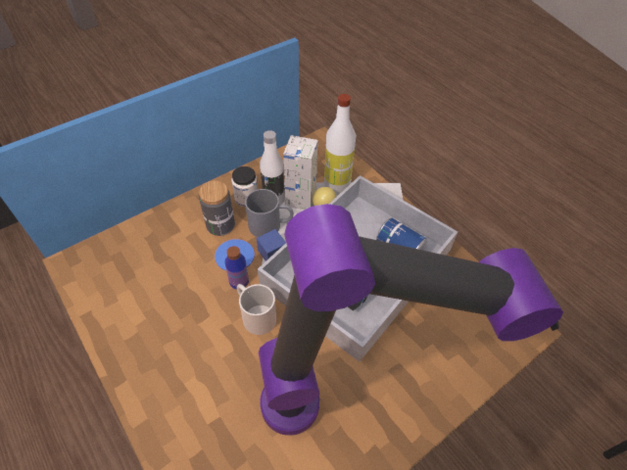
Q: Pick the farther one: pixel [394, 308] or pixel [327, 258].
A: pixel [394, 308]
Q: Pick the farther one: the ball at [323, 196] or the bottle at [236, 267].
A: the ball
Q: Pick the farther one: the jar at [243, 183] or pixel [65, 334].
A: pixel [65, 334]
